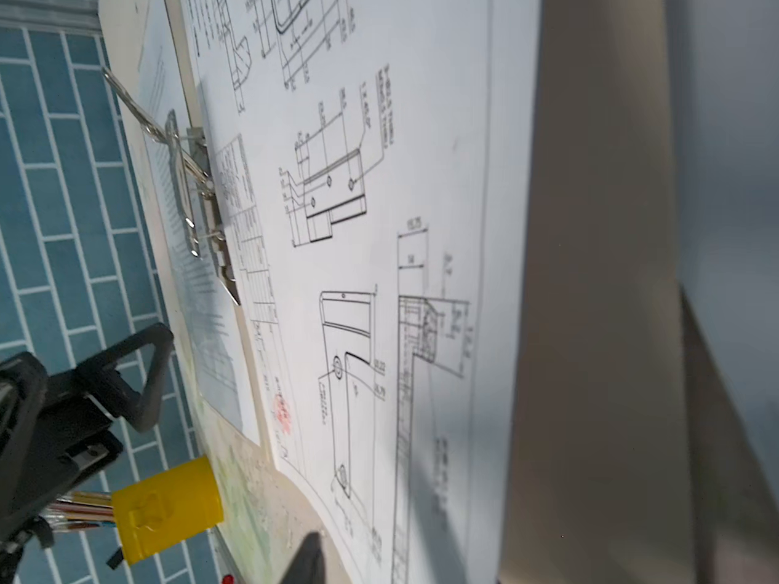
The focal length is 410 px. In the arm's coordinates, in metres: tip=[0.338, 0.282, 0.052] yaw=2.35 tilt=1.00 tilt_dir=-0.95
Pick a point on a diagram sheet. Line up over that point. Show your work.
Diagram sheet: at (361, 40)
Where the gripper would land: (473, 493)
Offset right in the picture: about -0.036 m
Offset up in the picture: about 0.104 m
Picture right, in the arm's axes = (cos(yaw), sin(yaw)) = (cos(2.35), sin(2.35)) = (-0.703, 0.711)
Picture up, in the arm's axes = (-sin(yaw), cos(yaw)) = (-0.711, -0.703)
Move = offset right * picture right + offset up * picture up = -0.036 * (-0.703, 0.711) + 0.104 * (-0.711, -0.703) = (-0.049, -0.099) m
New position = tip + move = (0.338, 0.282) + (-0.049, -0.099) = (0.289, 0.183) m
Length of the move = sqrt((-0.049)^2 + (-0.099)^2) = 0.110 m
Already lined up (within 0.02 m)? 0.110 >= 0.02, so no
